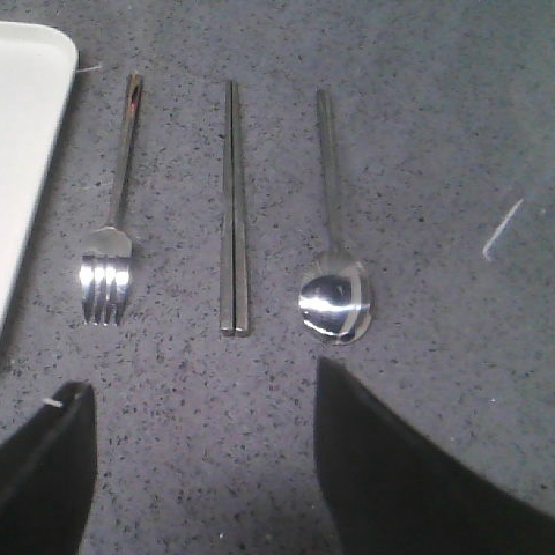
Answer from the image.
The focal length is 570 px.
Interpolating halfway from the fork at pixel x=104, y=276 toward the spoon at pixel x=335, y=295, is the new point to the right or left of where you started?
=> right
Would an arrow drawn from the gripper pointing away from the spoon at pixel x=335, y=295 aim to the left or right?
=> left
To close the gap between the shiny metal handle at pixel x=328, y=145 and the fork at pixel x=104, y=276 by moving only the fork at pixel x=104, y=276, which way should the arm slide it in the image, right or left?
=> right
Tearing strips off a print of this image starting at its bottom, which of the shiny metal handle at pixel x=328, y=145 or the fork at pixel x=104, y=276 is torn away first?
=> the fork
